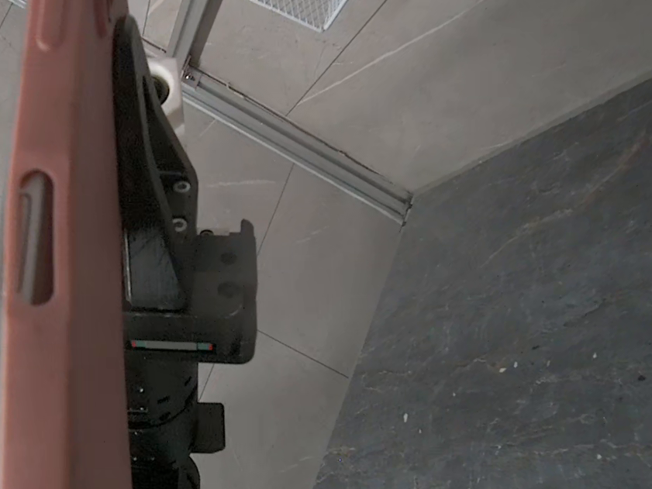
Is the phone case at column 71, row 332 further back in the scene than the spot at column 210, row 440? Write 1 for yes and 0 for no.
0

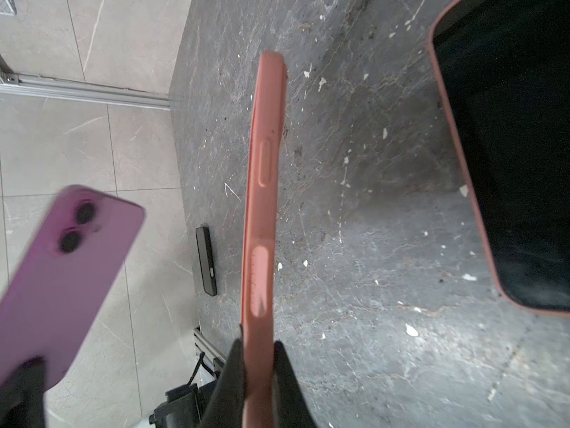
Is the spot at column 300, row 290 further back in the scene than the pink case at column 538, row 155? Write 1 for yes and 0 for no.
1

